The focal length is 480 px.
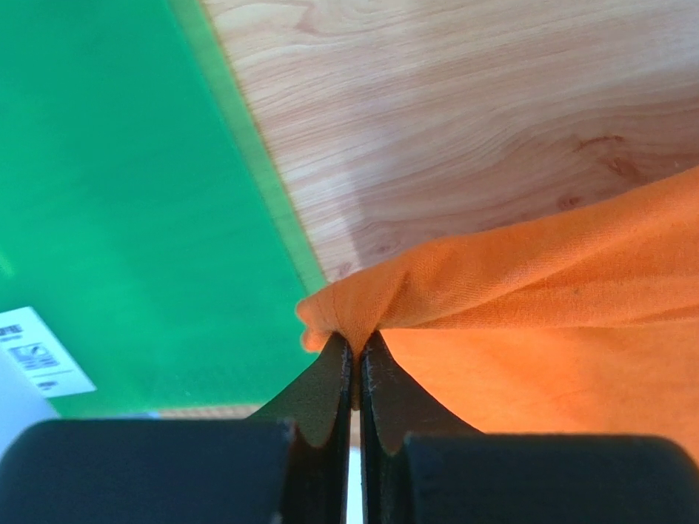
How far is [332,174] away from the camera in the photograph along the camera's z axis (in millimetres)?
191

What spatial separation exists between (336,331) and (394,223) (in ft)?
0.247

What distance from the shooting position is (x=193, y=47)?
0.596 feet

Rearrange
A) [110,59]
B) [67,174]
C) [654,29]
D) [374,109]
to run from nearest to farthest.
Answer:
[654,29] < [374,109] < [110,59] < [67,174]

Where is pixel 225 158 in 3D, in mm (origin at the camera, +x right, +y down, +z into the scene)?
(-52, -43, 202)

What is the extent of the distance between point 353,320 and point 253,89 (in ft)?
0.329

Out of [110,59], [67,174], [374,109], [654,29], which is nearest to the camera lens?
[654,29]

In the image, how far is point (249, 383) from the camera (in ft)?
0.901

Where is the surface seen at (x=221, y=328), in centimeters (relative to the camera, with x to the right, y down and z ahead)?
(-6.8, 3.6, 25.8)

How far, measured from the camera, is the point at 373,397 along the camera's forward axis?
0.278ft

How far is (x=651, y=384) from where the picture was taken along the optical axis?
18.8 centimetres

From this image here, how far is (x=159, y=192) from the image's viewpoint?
22.3cm

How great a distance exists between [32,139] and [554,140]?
230 mm

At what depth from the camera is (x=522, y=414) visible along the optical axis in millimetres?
204

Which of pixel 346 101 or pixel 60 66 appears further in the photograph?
pixel 60 66

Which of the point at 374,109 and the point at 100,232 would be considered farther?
the point at 100,232

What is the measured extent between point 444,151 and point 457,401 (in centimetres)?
10.4

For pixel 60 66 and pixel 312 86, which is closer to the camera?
pixel 312 86

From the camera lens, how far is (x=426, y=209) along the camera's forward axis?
186mm

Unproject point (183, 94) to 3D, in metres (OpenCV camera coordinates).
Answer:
(-0.066, -0.067, 0.193)

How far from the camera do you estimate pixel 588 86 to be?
0.484 feet

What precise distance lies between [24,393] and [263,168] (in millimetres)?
263

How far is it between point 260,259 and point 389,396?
15.0 centimetres
